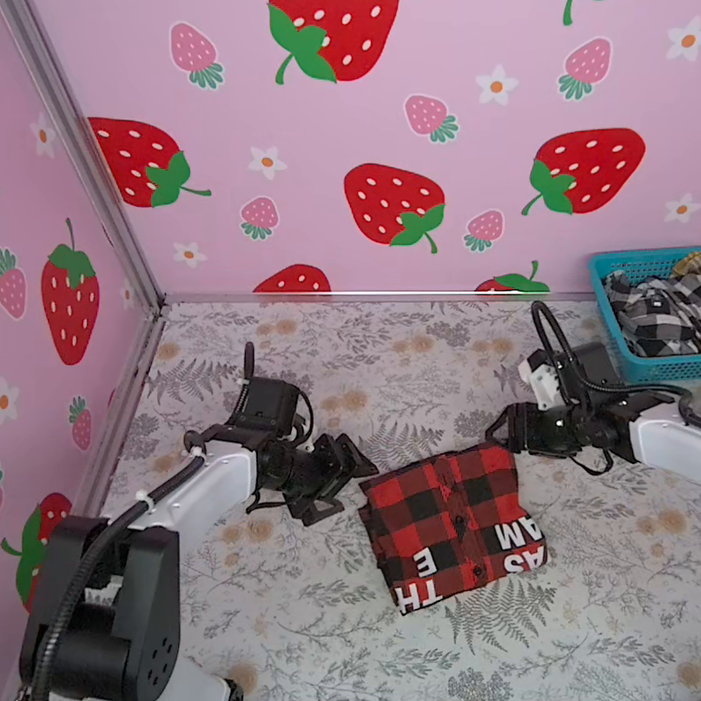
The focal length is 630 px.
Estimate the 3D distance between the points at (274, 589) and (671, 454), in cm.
56.5
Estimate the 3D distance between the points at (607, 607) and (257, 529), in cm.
50.8
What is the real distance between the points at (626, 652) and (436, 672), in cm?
25.1
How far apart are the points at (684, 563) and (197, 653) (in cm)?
67.9
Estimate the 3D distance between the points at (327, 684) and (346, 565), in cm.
15.6
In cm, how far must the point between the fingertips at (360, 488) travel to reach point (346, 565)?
11.3
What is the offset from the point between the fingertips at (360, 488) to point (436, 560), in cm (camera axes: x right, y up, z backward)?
10.6, -8.7, 4.8
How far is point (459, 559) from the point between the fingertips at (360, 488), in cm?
16.9
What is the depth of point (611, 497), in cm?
97.2
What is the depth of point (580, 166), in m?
1.064
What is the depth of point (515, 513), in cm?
89.4
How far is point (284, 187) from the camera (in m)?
1.080
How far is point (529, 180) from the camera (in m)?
1.084
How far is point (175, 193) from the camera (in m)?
1.087
